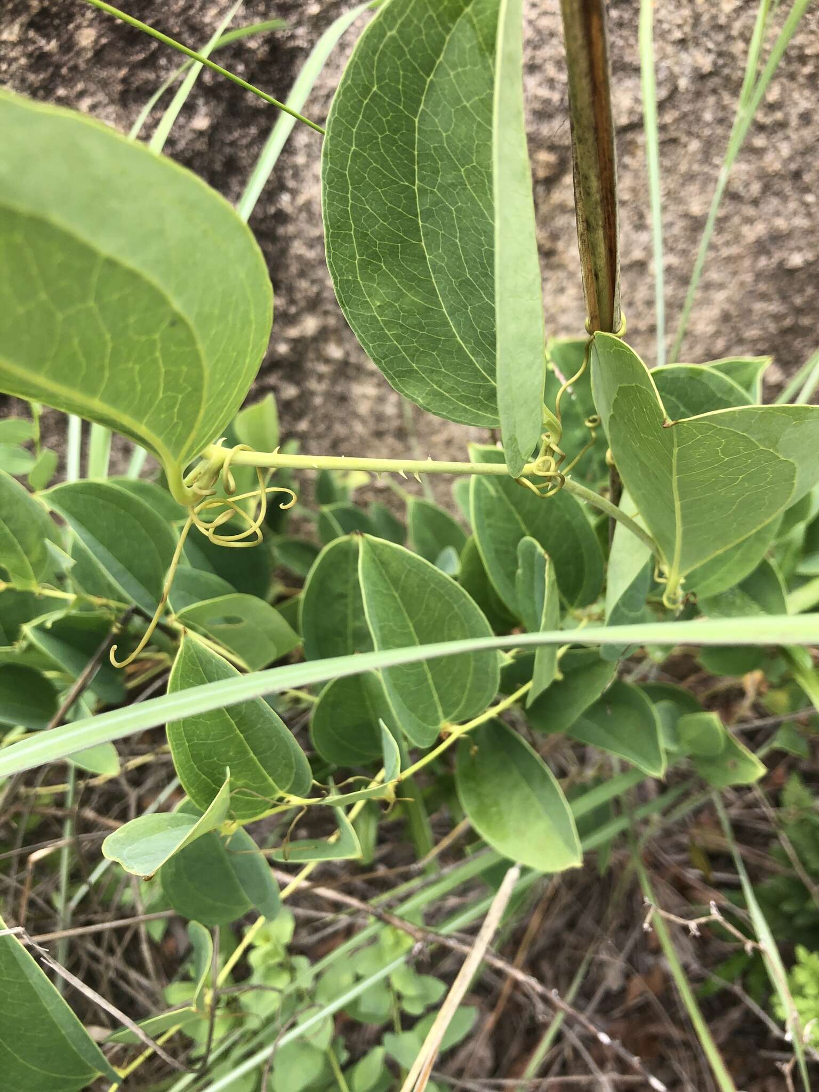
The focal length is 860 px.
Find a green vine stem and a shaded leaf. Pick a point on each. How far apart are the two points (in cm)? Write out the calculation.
Green vine stem: at (415, 470), depth ≈ 17.6 cm
Shaded leaf: at (231, 741), depth ≈ 20.7 cm
Offset across the image ≈ 7.7 cm
Depth offset = 20.7 - 17.6 = 3.1 cm
Distance = √(offset across the image² + depth offset²) = √(7.7² + 3.1²) = 8.3 cm
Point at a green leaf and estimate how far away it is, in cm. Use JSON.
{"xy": [418, 623], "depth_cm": 22.6}
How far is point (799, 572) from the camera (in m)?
0.291
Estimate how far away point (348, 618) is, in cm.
26.6
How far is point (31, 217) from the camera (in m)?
0.114
